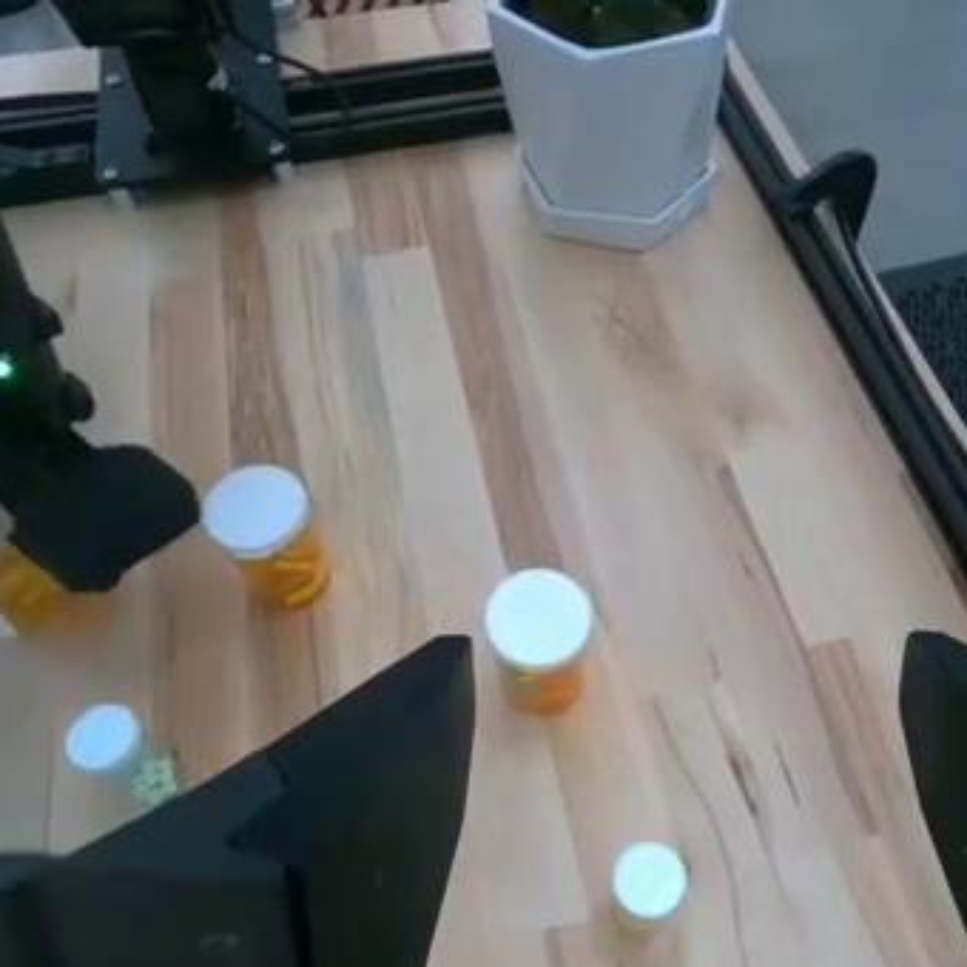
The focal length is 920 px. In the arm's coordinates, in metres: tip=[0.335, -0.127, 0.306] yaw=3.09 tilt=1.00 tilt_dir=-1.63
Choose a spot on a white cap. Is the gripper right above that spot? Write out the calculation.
White cap: at (538, 610)
Where the gripper would land: below the image
Offset right in the image ≈ -0.032 m
Offset up in the image ≈ 0.151 m
Image right, in the arm's axes = (cos(yaw), sin(yaw)) = (cos(3.09), sin(3.09)) = (-0.999, 0.052)
Image up, in the arm's axes = (-sin(yaw), cos(yaw)) = (-0.052, -0.999)
Move = offset right × image right + offset up × image up = -0.032 × (-0.999, 0.052) + 0.151 × (-0.052, -0.999) = (0.024, -0.153) m
Target = tip + move = (0.335, -0.127) + (0.024, -0.153) = (0.359, -0.280) m
Length of the move = √(0.024² + (-0.153)²) = 0.155 m
Lined up (within 0.02 m)? 0.155 ≥ 0.02, so no
